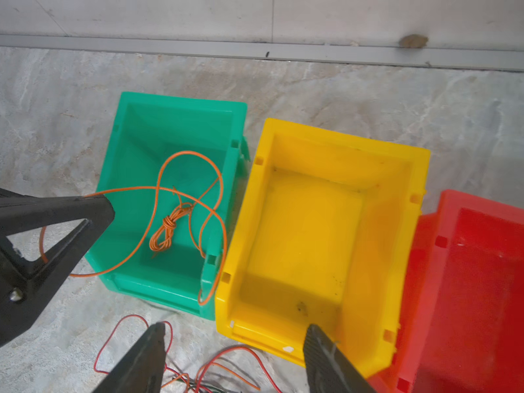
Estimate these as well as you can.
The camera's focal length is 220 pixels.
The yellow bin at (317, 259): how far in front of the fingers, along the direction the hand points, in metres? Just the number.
0.120

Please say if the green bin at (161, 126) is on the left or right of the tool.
left

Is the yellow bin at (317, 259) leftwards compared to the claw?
no

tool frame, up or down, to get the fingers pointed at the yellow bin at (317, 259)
down

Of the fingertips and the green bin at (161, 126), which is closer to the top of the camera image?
the green bin at (161, 126)

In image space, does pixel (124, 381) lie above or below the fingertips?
below

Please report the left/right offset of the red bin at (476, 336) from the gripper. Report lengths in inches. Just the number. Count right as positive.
8.7

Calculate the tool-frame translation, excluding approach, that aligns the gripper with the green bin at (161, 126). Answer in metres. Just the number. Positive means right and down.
[-0.078, -0.055]

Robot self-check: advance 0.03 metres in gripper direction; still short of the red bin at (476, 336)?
yes

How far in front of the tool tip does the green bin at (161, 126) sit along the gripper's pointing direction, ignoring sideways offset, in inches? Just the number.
7.3

